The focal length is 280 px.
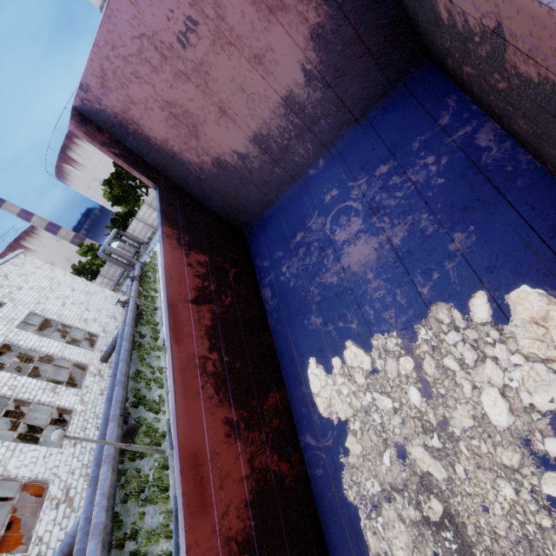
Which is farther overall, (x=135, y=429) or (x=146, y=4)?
(x=135, y=429)

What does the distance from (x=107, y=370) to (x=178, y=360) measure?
74.8 feet

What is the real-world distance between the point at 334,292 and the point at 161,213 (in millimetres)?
2221

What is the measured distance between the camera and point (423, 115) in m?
2.70

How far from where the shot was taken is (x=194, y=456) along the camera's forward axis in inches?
86.3

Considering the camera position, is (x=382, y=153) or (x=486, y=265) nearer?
(x=486, y=265)

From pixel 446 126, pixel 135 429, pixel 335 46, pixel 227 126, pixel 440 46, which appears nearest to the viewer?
pixel 440 46

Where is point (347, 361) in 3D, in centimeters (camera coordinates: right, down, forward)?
(69, 83, 274)

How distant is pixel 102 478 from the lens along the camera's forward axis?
379 inches

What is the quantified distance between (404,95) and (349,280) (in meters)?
1.99

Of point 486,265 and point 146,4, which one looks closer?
point 486,265

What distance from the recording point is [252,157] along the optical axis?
138 inches

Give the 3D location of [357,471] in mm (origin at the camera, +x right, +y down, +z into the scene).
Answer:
(710, 1727, 2484)

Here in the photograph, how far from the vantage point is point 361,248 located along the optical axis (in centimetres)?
290

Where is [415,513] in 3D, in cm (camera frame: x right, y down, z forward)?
(105, 181, 213)

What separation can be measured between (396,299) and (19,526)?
66.1 feet

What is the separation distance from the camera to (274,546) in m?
2.26

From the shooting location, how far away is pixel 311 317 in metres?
3.18

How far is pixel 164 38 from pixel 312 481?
465 cm

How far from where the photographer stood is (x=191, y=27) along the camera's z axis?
2670 mm

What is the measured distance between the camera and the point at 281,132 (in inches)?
129

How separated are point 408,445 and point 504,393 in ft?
2.70

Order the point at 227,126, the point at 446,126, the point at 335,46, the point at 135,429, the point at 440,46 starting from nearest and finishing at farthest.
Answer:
the point at 440,46 < the point at 446,126 < the point at 335,46 < the point at 227,126 < the point at 135,429
